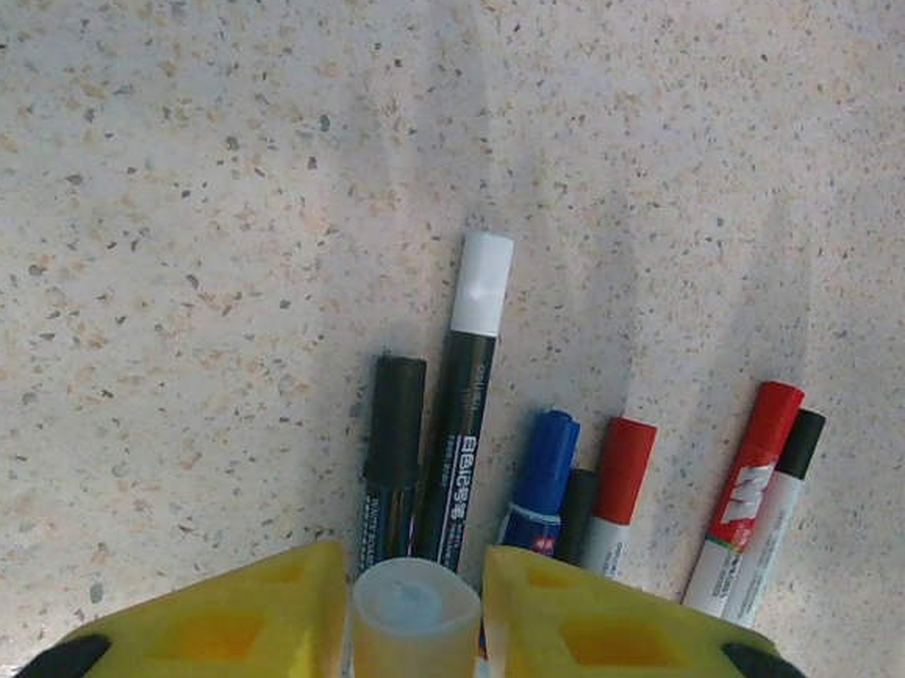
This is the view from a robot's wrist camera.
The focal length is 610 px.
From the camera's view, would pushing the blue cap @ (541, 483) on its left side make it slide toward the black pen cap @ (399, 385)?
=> No
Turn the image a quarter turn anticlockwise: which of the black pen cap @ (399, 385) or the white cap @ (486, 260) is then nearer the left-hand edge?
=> The white cap
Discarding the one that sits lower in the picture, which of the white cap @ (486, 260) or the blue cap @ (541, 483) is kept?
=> The white cap
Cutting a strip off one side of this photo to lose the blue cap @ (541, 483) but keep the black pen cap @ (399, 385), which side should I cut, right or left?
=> Right
